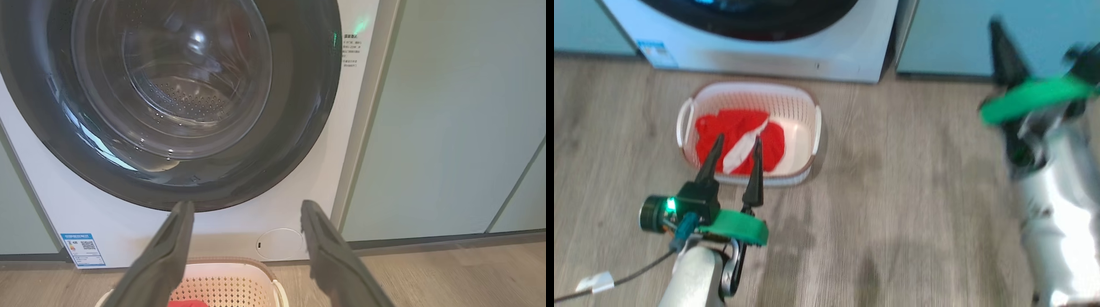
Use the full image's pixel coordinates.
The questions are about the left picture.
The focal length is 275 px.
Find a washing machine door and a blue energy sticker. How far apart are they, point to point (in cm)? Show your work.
Washing machine door: pixel (301, 96), depth ≈ 41.5 cm
Blue energy sticker: pixel (83, 250), depth ≈ 61.3 cm
Gap in the image plane ≈ 54.4 cm
Depth gap = 61.3 - 41.5 = 19.8 cm
Straight-line distance = √(gap in the image plane² + depth gap²) = √(54.4² + 19.8²) = 57.9 cm
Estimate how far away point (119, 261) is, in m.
0.642
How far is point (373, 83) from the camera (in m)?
0.456
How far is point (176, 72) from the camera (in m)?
0.437
